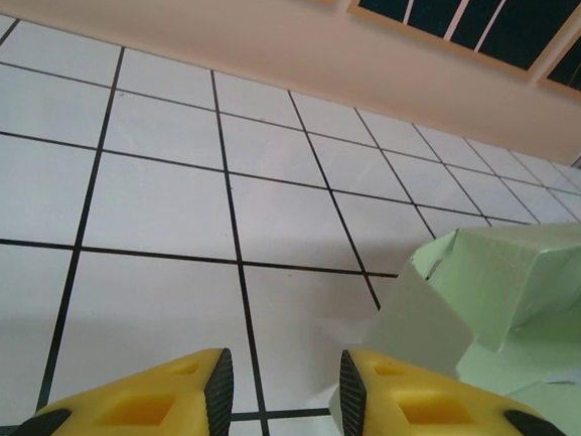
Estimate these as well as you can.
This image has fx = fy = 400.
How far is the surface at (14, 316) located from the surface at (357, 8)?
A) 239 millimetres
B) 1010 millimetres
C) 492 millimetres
C
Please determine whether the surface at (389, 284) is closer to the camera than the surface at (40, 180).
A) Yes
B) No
B
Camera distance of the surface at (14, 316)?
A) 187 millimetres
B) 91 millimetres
A
